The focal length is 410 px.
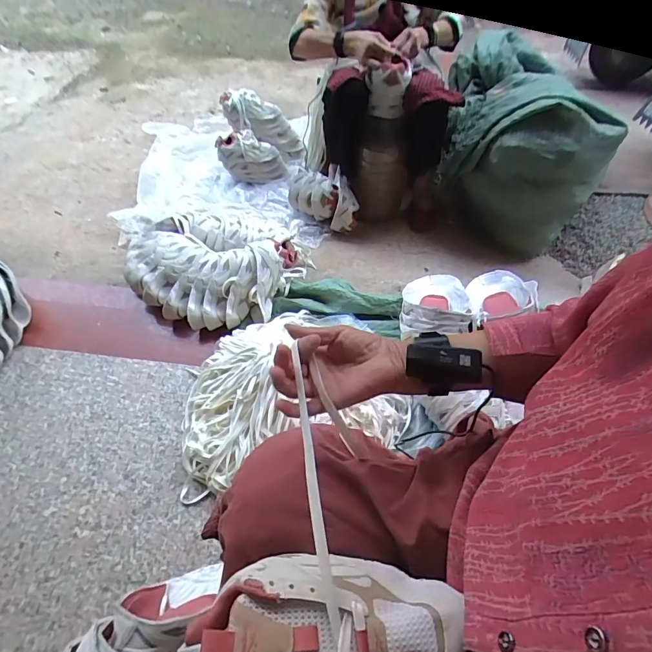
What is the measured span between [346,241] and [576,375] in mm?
1063

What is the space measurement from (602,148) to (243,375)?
3.697ft

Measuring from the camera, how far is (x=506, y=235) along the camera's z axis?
1229 millimetres

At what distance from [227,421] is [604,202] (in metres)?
1.675

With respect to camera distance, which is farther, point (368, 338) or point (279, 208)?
point (279, 208)

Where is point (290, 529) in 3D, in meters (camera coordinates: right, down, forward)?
(-0.034, 0.194, 0.389)

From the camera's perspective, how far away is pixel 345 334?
0.422 meters

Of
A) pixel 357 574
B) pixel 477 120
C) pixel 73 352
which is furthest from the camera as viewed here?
pixel 477 120

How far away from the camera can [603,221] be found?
1553 mm

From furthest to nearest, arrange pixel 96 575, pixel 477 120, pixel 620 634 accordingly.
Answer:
1. pixel 477 120
2. pixel 96 575
3. pixel 620 634

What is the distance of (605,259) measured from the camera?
1.408 metres

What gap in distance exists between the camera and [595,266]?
1.383 m

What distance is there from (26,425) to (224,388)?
473 millimetres

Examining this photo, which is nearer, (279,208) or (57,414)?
(57,414)

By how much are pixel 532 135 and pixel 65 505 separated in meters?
1.398

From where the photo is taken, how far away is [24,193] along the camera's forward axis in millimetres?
1586

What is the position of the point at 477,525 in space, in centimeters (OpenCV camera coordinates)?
(12.0, 15.9, 32.4)

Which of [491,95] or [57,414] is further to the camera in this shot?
[491,95]

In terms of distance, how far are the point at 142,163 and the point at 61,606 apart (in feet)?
5.264

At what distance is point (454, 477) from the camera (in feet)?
1.372

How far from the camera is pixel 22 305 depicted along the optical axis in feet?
3.530

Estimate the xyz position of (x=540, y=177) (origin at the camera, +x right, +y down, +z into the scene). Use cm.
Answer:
(59.5, -41.2, 113.1)

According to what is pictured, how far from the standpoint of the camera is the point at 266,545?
0.385 meters
